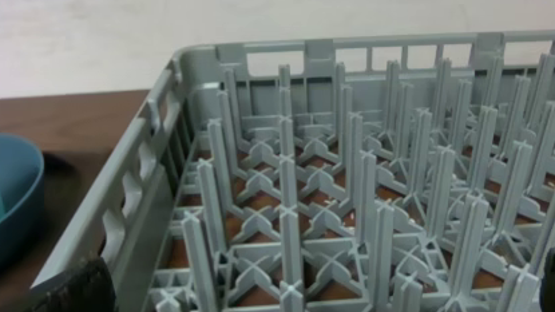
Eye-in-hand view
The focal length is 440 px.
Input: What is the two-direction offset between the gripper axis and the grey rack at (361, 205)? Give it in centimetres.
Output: right: 2.9, then down: 10.0
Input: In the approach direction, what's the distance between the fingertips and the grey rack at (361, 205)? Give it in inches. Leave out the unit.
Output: 7.4
